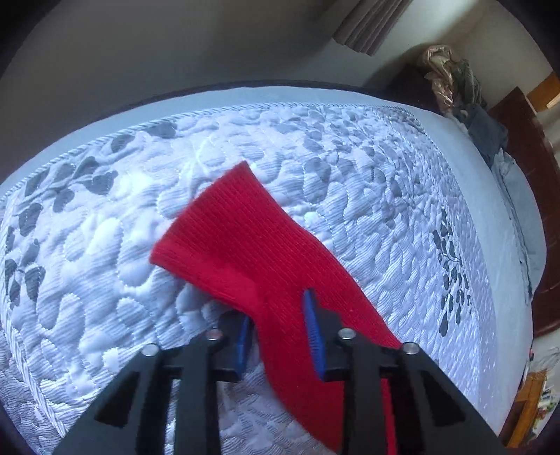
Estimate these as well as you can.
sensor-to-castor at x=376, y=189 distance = No castor in view.
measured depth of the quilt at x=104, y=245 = 8.8 centimeters.
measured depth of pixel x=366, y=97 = 29.1 centimeters.
